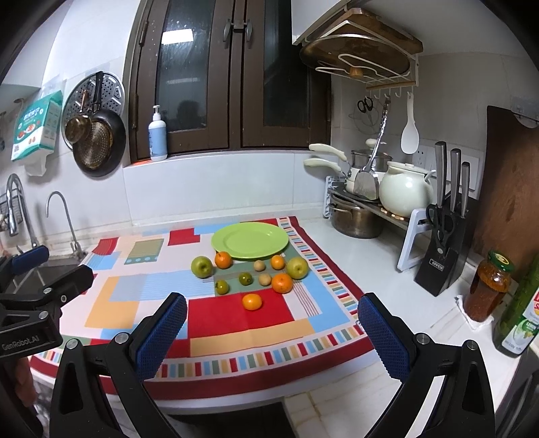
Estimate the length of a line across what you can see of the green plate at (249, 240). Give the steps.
Real span: about 22.0 cm
Edge pixels: (211, 241), (288, 241)
Span in the image = 288 - 211 = 77 px
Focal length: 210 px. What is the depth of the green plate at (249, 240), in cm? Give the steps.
Depth = focal length * real span / span in the image = 210 * 22.0 / 77 = 60.0 cm
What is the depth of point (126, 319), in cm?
30.2
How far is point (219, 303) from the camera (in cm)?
37.7
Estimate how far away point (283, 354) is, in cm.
27.6
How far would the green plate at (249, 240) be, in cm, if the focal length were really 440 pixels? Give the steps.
Depth = focal length * real span / span in the image = 440 * 22.0 / 77 = 125.7 cm
